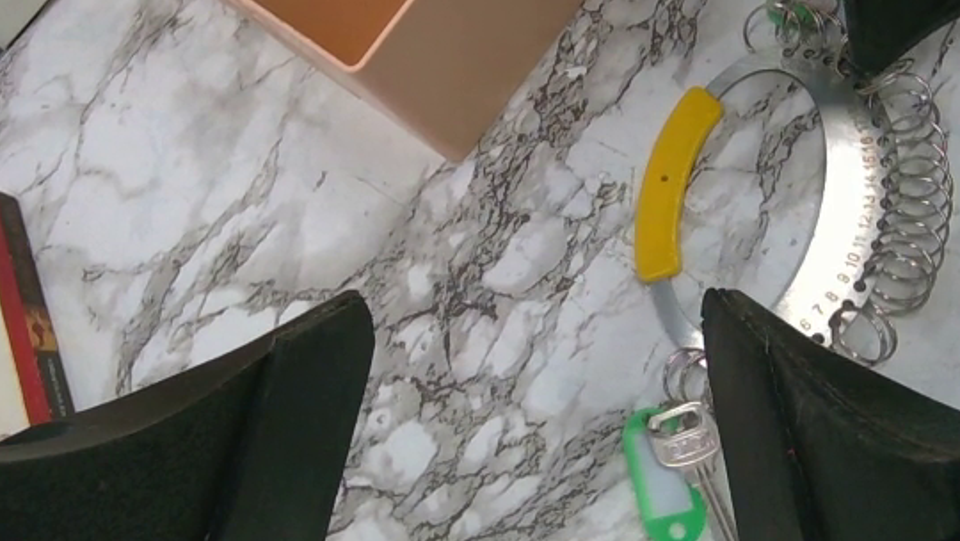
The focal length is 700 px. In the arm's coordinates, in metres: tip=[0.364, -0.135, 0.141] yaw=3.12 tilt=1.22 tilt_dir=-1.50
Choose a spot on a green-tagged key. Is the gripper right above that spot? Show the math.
Green-tagged key: at (672, 508)
Going straight down, the gripper lands at: (633, 371)
Error right in the image ≈ 0.012 m
Error up in the image ≈ -0.048 m
Image right, in the arm's axes = (cos(yaw), sin(yaw)) = (cos(3.12), sin(3.12)) = (-1.000, 0.022)
Image up, in the arm's axes = (-sin(yaw), cos(yaw)) = (-0.022, -1.000)
Move = error right × image right + error up × image up = 0.012 × (-1.000, 0.022) + (-0.048) × (-0.022, -1.000) = (-0.011, 0.048) m
Goal = tip + move = (0.364, -0.135) + (-0.011, 0.048) = (0.353, -0.087) m
Distance to move = √((-0.011)² + 0.048²) = 0.049 m
Lined up (within 0.02 m)? 0.049 ≥ 0.02, so no
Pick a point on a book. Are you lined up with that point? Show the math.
Book: at (32, 388)
Going straight down, the gripper lands at: (633, 371)
Error right in the image ≈ -0.273 m
Error up in the image ≈ 0.001 m
Image right, in the arm's axes = (cos(yaw), sin(yaw)) = (cos(3.12), sin(3.12)) = (-1.000, 0.022)
Image up, in the arm's axes = (-sin(yaw), cos(yaw)) = (-0.022, -1.000)
Move = error right × image right + error up × image up = -0.273 × (-1.000, 0.022) + 0.001 × (-0.022, -1.000) = (0.273, -0.007) m
Goal = tip + move = (0.364, -0.135) + (0.273, -0.007) = (0.637, -0.142) m
Distance to move = √(0.273² + (-0.007)²) = 0.273 m
Lined up (within 0.02 m)? 0.273 ≥ 0.02, so no
